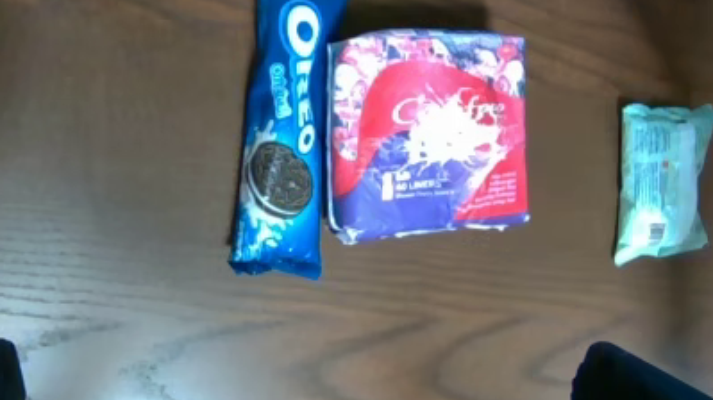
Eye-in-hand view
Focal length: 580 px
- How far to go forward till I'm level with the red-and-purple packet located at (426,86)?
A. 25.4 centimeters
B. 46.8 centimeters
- A
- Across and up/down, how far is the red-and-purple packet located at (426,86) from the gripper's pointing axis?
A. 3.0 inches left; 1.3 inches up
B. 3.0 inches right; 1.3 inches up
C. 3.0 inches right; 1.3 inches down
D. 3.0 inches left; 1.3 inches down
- C
